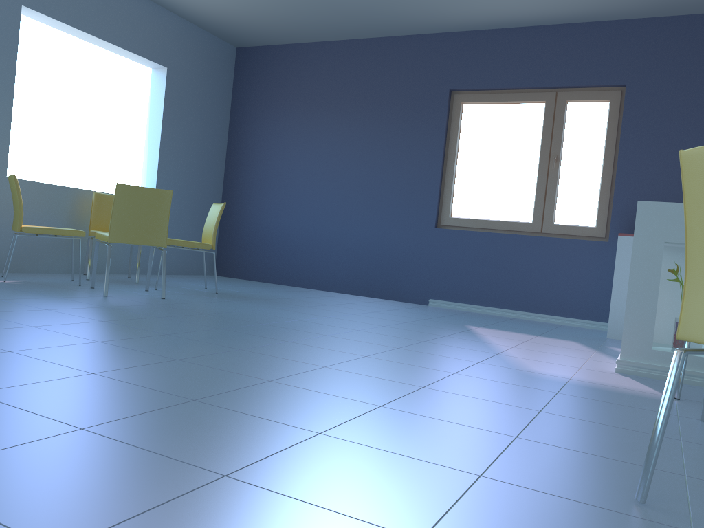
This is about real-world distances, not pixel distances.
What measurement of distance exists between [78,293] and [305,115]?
3.25 m

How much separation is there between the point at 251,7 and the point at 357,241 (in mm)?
2333

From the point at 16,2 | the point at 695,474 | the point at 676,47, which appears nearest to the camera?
the point at 695,474

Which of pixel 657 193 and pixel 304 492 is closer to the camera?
pixel 304 492

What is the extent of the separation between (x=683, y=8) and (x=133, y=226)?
429 centimetres

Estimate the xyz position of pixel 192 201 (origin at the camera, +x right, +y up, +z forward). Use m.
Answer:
(-1.65, 0.64, 6.28)

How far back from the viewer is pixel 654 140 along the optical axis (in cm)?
477

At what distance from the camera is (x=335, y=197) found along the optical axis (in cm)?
605

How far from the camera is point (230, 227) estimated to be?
21.7ft

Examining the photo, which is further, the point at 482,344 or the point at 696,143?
the point at 696,143

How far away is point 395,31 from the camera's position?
5669 mm

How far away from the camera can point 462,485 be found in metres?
1.21

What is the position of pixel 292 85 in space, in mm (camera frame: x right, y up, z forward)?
(-615, 1846, 6309)

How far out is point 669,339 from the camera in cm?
306

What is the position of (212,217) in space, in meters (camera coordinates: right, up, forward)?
(-1.10, 0.37, 4.82)

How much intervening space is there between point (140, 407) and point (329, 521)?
2.35ft

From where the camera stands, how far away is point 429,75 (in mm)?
5629

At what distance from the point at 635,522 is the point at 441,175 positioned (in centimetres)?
467

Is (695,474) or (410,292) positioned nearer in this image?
(695,474)

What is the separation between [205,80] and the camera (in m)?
6.28

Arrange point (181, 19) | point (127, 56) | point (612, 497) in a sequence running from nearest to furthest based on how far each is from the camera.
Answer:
1. point (612, 497)
2. point (127, 56)
3. point (181, 19)

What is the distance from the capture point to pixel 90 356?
203 centimetres

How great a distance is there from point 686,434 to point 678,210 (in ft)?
4.24
